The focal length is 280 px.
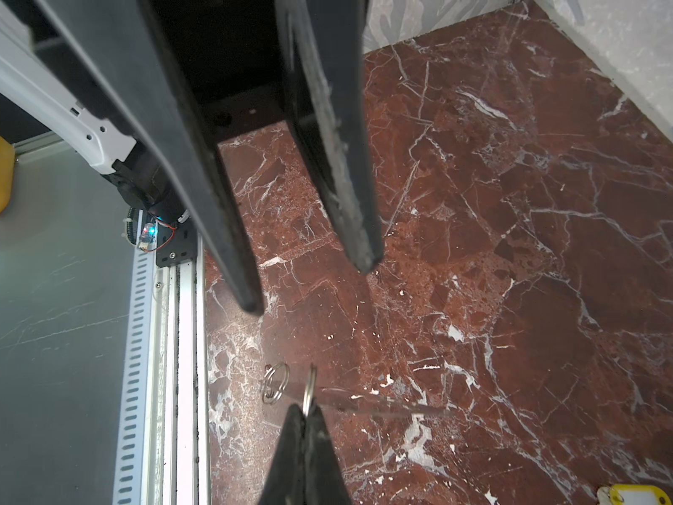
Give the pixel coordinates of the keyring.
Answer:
(309, 387)

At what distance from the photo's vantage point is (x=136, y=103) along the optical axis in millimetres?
53

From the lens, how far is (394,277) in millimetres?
417

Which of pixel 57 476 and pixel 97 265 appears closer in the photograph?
pixel 57 476

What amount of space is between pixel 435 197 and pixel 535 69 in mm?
303

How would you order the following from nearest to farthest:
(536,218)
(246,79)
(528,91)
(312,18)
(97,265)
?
(312,18)
(246,79)
(536,218)
(97,265)
(528,91)

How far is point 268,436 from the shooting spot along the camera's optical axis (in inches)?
13.66

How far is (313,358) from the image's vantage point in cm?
38.0

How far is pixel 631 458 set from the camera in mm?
325

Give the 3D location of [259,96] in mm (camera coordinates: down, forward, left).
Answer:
(-57, 108, 31)

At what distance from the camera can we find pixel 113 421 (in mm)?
361

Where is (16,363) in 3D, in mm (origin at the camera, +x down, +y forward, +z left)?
(172, 404, 531)

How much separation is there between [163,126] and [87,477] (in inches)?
20.16

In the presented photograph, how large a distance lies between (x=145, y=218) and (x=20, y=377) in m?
0.307

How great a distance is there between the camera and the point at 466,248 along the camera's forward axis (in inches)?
16.75

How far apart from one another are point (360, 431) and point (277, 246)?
0.265 meters

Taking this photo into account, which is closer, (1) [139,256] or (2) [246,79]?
(2) [246,79]

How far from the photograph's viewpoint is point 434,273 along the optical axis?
1.361 feet
